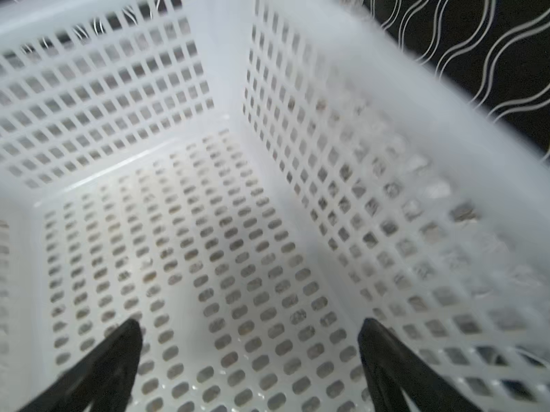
<question>What's the depth of the white perforated basket seen at (93, 107) in this frame?
[A] 9.4 centimeters [B] 36.1 centimeters [C] 18.5 centimeters</question>
<answer>[C] 18.5 centimeters</answer>
<question>Does pixel (495, 24) lie farther from the camera than pixel (105, 249)?
[A] Yes [B] No</question>
<answer>[A] Yes</answer>
<question>How far into the scene is pixel (265, 145), counting from the camera?
[A] 20.6 centimeters [B] 11.9 centimeters</question>
<answer>[A] 20.6 centimeters</answer>
<question>Say the depth of pixel (79, 55).
[A] 30.4 centimeters [B] 16.6 centimeters [C] 55.7 centimeters</question>
<answer>[B] 16.6 centimeters</answer>
<question>For this image, determine the depth of pixel (148, 158).
[A] 32.8 centimeters [B] 19.5 centimeters [C] 55.4 centimeters</question>
<answer>[B] 19.5 centimeters</answer>
<question>Depth reading at pixel (28, 233)?
[A] 7.7 centimeters [B] 16.7 centimeters [C] 3.5 centimeters [D] 36.5 centimeters</question>
<answer>[B] 16.7 centimeters</answer>
<question>what depth is pixel (317, 101) at
[A] 5.1 centimeters [B] 13.7 centimeters [C] 3.1 centimeters [D] 8.4 centimeters</question>
<answer>[B] 13.7 centimeters</answer>
